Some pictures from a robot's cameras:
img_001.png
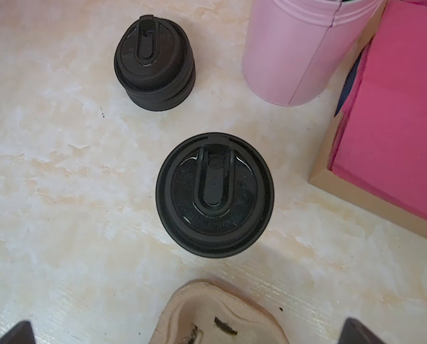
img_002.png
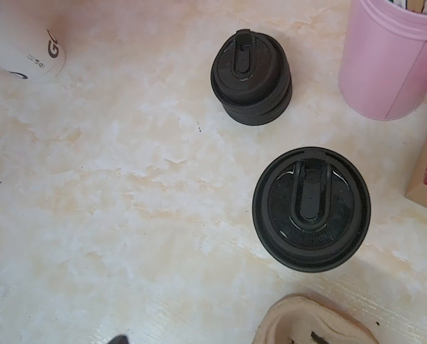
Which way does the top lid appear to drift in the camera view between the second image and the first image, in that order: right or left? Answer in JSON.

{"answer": "left"}

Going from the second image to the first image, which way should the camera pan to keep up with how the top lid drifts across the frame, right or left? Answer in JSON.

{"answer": "left"}

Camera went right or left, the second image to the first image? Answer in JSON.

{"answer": "right"}

